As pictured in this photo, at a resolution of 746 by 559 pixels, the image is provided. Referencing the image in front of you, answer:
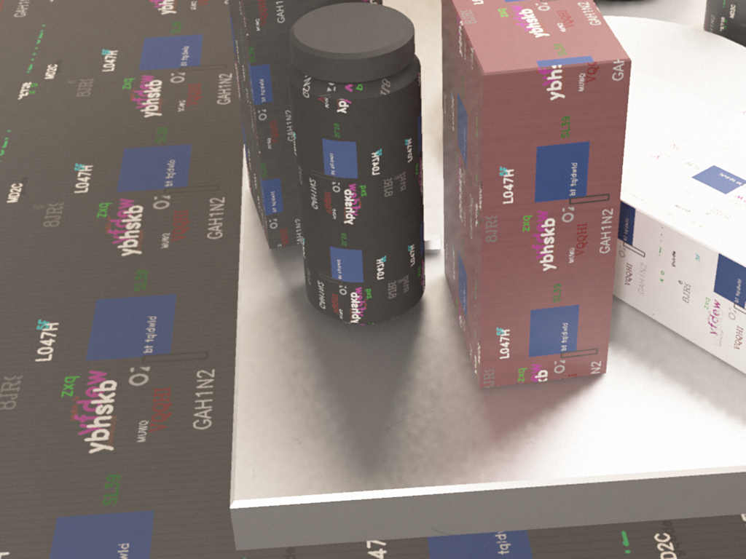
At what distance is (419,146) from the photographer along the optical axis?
0.614 m

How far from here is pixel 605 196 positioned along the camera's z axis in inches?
22.04

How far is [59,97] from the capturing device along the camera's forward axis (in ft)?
7.137

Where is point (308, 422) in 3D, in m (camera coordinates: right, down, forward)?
(-0.029, 0.064, 0.600)

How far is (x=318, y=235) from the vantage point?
0.627 m

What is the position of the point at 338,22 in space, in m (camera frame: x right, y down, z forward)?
(-0.015, -0.114, 0.592)

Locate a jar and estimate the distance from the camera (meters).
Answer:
(358, 160), 0.594 meters

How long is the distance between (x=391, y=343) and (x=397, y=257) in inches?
1.70

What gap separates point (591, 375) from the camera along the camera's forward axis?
617 millimetres

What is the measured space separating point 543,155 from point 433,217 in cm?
19.2

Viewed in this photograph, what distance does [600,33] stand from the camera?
0.543 metres

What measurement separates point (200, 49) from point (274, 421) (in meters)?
1.779

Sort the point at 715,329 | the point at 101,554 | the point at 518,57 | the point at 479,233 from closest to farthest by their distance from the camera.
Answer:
the point at 518,57 < the point at 479,233 < the point at 715,329 < the point at 101,554

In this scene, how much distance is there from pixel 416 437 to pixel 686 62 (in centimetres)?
37.6

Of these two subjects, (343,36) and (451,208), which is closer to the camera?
(343,36)

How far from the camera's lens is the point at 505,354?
1.979ft

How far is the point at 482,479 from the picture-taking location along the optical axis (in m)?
0.566
